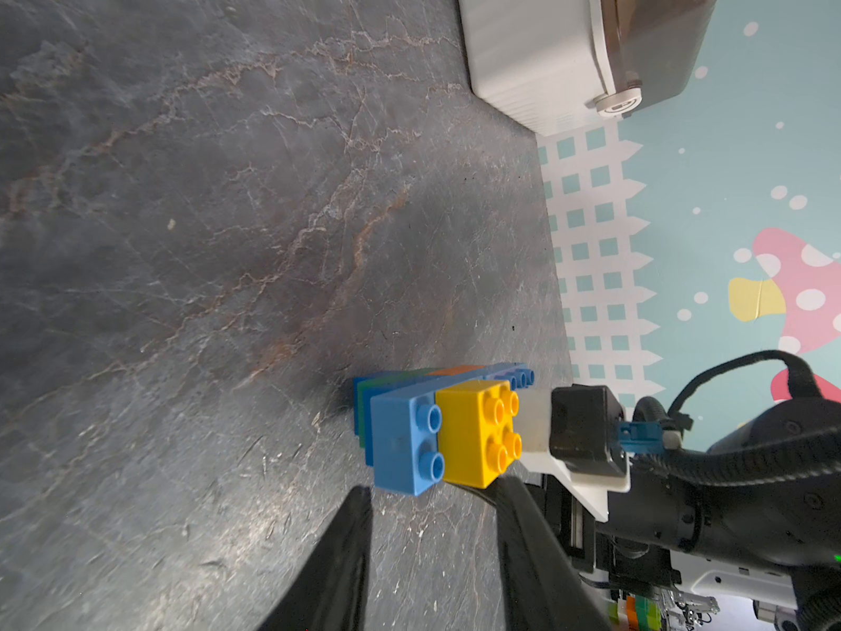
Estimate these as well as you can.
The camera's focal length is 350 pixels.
Input: fingertips to the yellow brick at x=480, y=443, forward component along the approach axis only in m? Just the number.
Output: 0.029
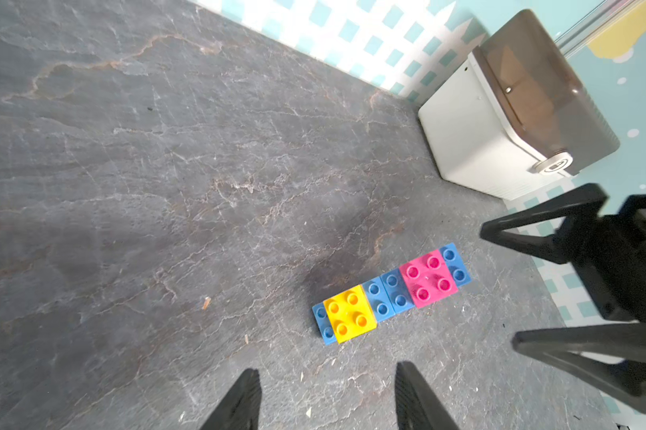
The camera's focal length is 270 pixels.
Input: fingertips to the yellow brick at x=349, y=310, forward component along the approach axis only in m? Just the number.
Output: 0.102
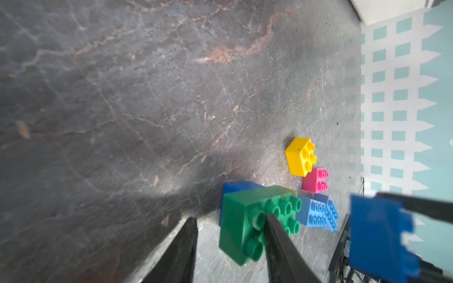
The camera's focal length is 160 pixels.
Input: fingertips to the yellow brick at x=301, y=158, forward component along the approach axis only in m? Just the number.
Output: 0.086
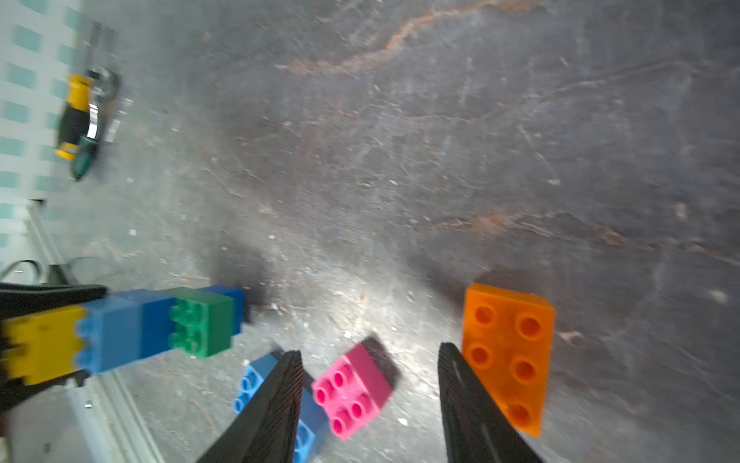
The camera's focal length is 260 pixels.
Input: fingertips to the translucent orange six-stud plastic brick at x=510, y=319, forward component along the approach axis only in m? Just the number.
Output: 0.015
